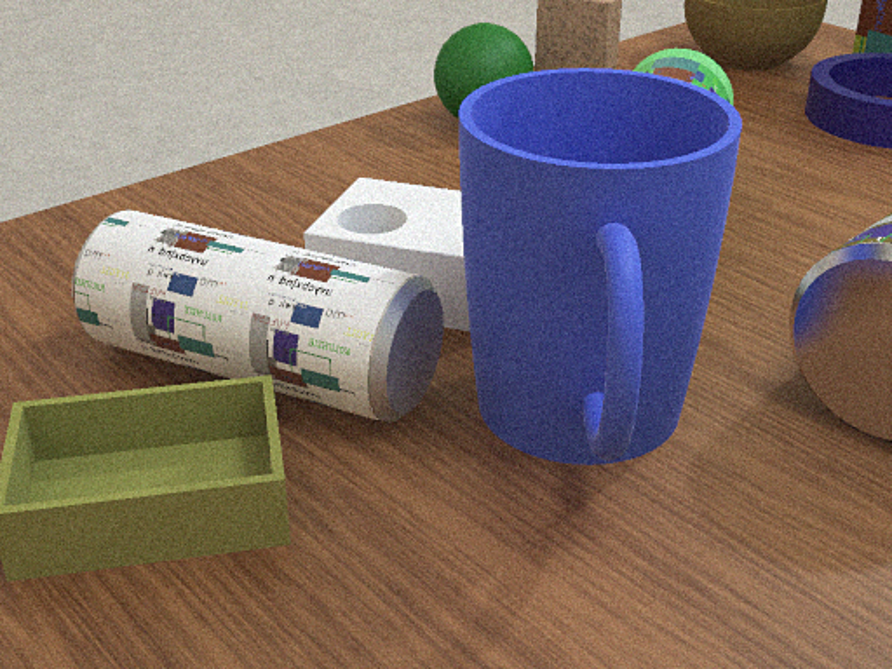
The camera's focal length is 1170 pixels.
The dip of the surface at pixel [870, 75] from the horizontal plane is 90 degrees.
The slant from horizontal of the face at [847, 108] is 90 degrees.
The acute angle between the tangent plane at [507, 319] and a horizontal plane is 86 degrees.
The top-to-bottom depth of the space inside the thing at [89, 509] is 22 mm.
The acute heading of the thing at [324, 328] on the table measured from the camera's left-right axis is 25 degrees.
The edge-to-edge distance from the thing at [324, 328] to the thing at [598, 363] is 11 mm.
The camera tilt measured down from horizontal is 31 degrees.
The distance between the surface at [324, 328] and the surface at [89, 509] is 98 mm.
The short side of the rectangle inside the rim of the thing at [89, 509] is 51 mm.
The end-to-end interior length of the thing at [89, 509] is 78 mm.
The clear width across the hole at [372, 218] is 30 mm.
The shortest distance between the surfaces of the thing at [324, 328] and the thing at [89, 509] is 7 mm.
